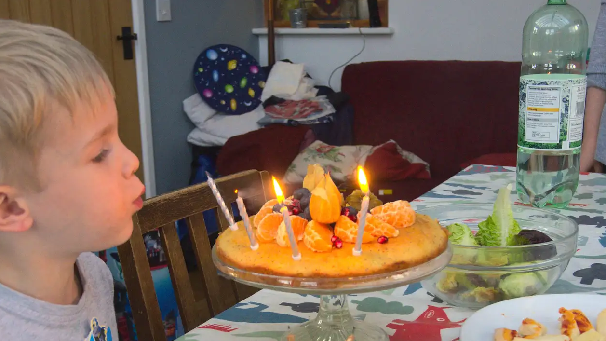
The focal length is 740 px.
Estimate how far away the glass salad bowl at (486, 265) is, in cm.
107.9
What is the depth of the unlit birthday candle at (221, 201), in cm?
96.3
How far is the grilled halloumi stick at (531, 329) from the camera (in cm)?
89.4
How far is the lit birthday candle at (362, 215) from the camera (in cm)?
85.1
